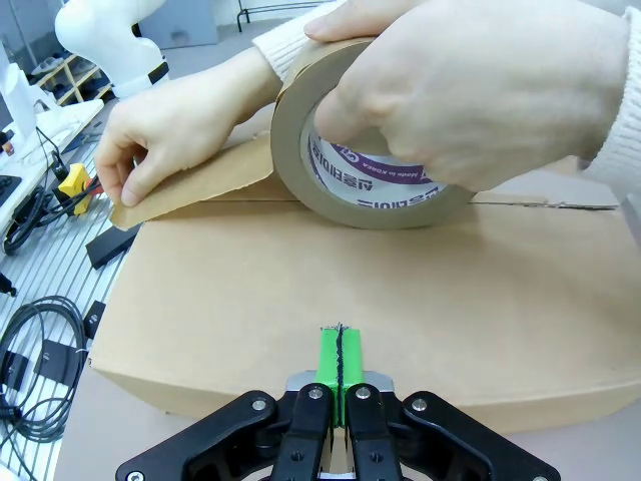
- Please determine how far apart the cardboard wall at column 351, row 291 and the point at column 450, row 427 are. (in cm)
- approx. 11.1 centimeters
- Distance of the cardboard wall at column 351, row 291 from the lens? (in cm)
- approx. 18.9 centimeters
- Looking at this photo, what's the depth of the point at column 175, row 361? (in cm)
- approx. 17.2 centimeters
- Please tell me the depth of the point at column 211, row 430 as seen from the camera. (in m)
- approx. 0.083 meters
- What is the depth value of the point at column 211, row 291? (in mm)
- approx. 195 millimeters
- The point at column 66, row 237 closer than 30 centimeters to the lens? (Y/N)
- N
